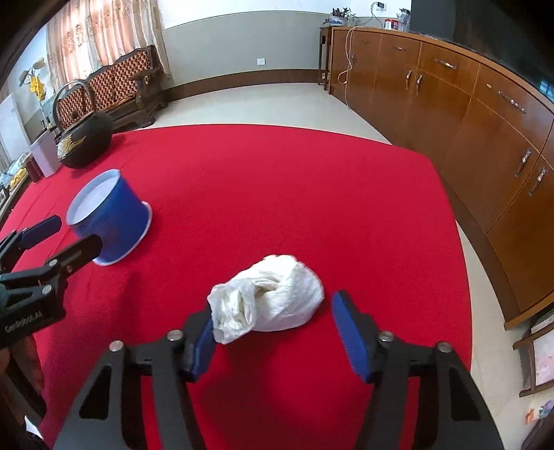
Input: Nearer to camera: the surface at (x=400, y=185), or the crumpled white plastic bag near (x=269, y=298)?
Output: the crumpled white plastic bag near (x=269, y=298)
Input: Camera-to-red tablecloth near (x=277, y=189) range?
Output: 7.4 inches
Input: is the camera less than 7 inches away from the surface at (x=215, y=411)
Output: yes
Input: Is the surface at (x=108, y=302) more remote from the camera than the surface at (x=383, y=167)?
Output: no
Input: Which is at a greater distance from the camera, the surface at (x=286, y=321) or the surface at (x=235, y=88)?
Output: the surface at (x=235, y=88)
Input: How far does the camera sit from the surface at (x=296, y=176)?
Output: 7.8 inches
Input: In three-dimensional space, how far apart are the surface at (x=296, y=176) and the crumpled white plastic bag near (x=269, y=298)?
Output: 5.2 inches
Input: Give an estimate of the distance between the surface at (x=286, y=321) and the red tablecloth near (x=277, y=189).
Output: 4.7 inches
